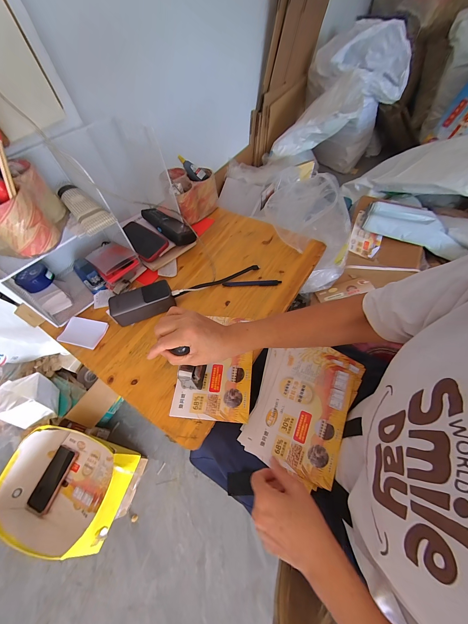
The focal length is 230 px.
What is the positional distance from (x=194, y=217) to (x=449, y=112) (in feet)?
5.246

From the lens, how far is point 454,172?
3.130 feet

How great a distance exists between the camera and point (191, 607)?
0.613 metres

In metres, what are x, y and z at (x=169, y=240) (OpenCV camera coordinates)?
(-0.165, -0.181, 0.608)

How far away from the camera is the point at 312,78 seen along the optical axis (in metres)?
1.408

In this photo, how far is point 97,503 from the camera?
61.0cm

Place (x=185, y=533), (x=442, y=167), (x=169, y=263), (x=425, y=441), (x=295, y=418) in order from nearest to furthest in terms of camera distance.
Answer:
1. (x=425, y=441)
2. (x=295, y=418)
3. (x=169, y=263)
4. (x=185, y=533)
5. (x=442, y=167)

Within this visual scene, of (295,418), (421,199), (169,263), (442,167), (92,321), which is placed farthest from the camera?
(421,199)

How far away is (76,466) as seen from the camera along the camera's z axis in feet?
2.231

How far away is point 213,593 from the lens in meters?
0.616

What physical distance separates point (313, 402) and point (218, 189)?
1240 millimetres

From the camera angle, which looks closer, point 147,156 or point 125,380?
point 125,380

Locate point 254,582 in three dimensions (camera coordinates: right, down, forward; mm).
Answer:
(58, 758, 623)

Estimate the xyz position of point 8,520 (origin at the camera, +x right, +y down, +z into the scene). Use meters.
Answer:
(-0.578, 0.537, 0.583)

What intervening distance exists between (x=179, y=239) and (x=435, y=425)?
56.5 cm

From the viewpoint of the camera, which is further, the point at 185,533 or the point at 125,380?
the point at 185,533

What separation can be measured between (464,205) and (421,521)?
1609 millimetres

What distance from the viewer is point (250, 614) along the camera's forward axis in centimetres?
59.3

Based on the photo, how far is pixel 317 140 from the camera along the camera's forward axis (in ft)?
4.526

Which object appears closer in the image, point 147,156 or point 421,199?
point 147,156

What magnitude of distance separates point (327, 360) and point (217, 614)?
2.495 ft

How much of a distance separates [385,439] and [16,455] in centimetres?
91.0

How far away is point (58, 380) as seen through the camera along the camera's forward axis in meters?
0.771
